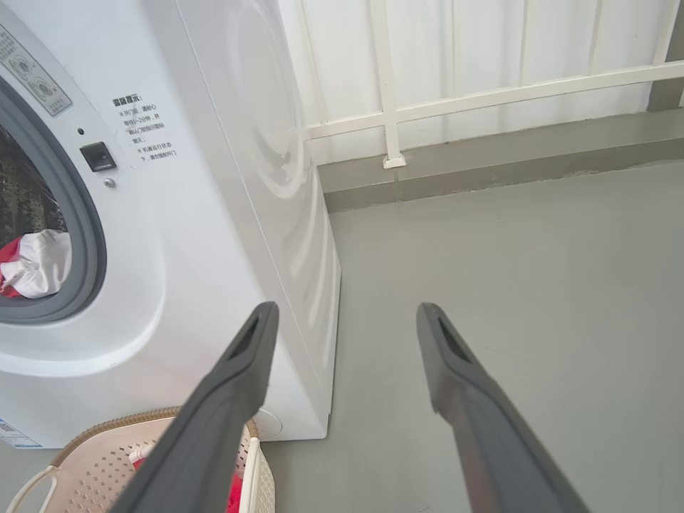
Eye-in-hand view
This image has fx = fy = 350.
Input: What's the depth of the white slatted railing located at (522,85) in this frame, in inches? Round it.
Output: Depth: 46 in.
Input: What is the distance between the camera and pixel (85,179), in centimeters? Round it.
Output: About 31 cm.
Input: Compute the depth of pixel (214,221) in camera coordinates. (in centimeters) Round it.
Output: It's about 31 cm away.
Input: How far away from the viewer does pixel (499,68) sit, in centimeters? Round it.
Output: 116 cm, roughly.
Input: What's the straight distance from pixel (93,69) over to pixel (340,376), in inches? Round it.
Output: Somewhere around 22 in.
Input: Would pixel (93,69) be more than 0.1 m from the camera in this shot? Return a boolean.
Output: true
